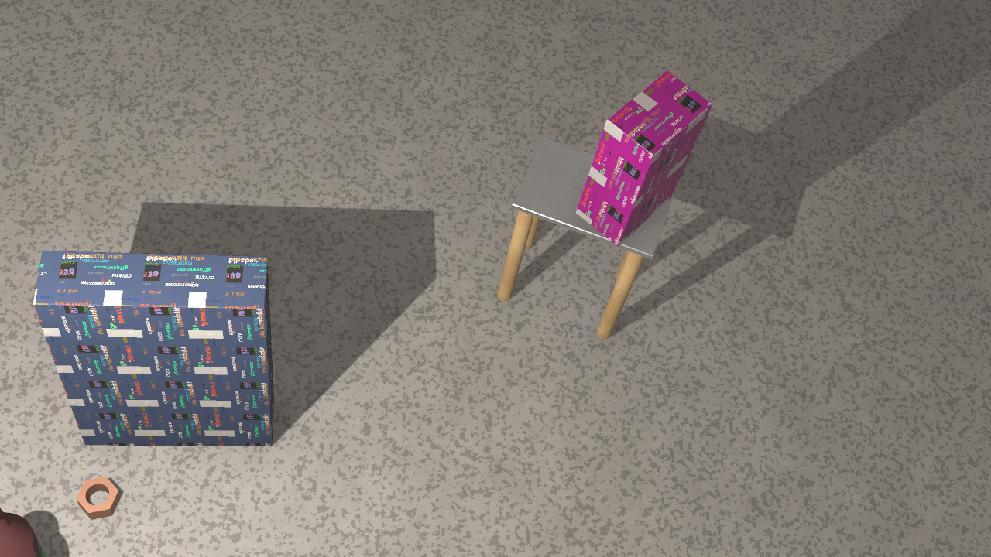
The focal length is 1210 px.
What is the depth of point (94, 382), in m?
1.232
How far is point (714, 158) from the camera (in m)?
1.708
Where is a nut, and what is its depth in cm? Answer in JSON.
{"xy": [93, 488], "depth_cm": 132.2}
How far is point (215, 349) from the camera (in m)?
1.187
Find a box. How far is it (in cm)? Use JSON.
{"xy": [161, 346], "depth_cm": 117.6}
